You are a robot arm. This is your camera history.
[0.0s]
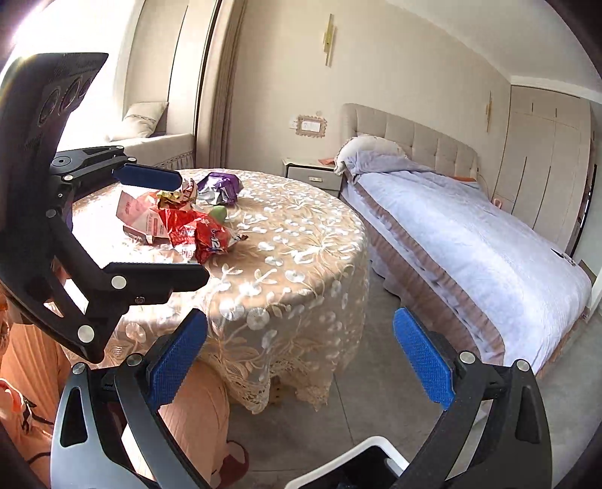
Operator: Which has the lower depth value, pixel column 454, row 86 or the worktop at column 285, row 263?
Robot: worktop at column 285, row 263
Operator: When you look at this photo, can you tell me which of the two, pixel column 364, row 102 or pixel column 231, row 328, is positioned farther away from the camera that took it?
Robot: pixel column 364, row 102
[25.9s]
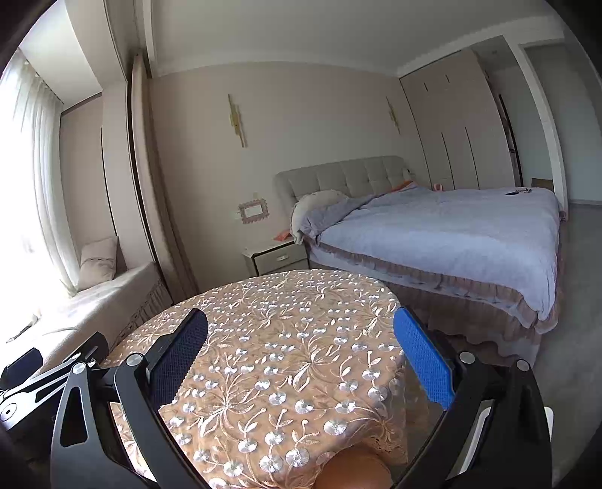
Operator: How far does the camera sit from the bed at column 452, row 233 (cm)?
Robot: 84.3
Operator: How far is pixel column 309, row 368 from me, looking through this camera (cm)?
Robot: 32.0
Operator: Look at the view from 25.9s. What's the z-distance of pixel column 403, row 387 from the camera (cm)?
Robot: 24.5
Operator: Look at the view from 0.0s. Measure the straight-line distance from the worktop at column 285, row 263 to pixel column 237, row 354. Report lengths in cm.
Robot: 13.6
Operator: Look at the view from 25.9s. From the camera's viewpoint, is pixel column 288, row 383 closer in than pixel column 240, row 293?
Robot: yes
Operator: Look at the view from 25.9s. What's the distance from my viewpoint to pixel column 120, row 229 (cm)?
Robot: 133.9
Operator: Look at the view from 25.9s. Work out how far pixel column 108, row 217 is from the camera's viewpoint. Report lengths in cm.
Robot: 131.0
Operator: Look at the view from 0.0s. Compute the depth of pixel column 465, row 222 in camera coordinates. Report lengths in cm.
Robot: 83.1
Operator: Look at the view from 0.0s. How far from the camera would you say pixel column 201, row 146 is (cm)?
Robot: 147.1
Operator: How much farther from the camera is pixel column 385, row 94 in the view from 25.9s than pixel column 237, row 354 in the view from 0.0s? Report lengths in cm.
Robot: 253.9
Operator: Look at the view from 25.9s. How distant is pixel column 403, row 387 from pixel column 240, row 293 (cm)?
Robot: 59.0
